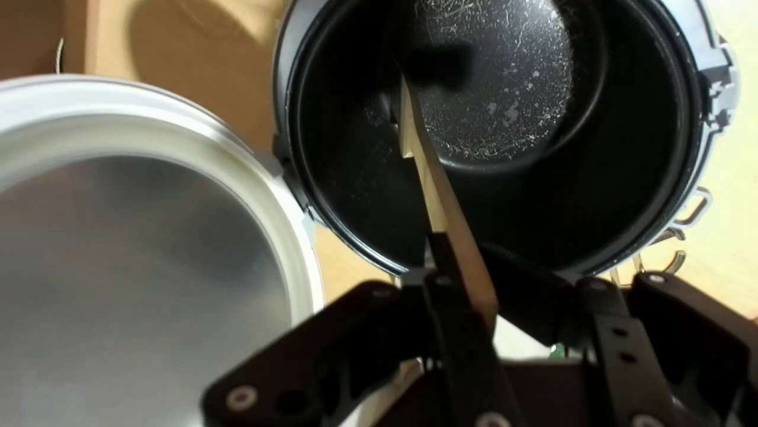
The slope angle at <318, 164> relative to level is 82 degrees.
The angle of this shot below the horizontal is 50 degrees.
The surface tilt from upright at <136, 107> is 17 degrees.
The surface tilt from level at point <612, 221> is 81 degrees.
